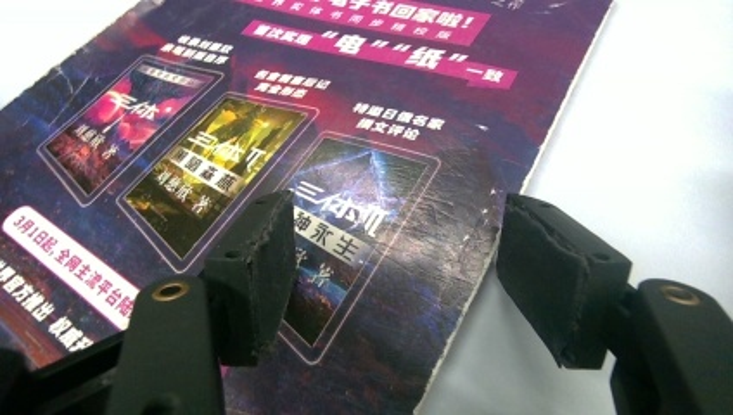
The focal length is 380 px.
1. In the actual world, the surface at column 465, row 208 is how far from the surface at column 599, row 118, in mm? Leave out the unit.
65
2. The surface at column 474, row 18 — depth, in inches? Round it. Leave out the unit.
6
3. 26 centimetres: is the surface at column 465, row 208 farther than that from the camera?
No
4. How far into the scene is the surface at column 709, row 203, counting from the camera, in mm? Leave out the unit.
112
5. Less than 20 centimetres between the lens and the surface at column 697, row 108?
Yes
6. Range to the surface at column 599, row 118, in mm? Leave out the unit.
131
